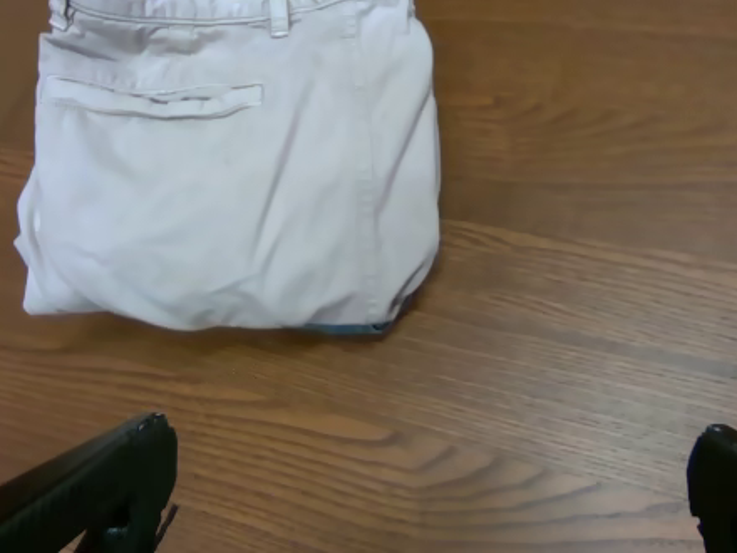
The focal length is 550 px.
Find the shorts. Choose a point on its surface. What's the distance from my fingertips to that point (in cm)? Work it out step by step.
Where the fingertips would meet: pixel (431, 445), depth ~ 9.5 cm
Shorts: pixel (228, 200), depth ~ 32.0 cm
Forward = object depth - fingertip depth = 32.0 - 9.5 = 22.5 cm
Right of the fingertips ~ -12.2 cm
Down from the fingertips ~ -6.5 cm
Distance = sqrt(forward**2 + right**2 + down**2) = sqrt(22.5**2 + (-12.2)**2 + (-6.5)**2) = 26.4 cm
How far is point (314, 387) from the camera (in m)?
0.382
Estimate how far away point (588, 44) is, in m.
0.477
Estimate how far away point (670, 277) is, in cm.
38.1
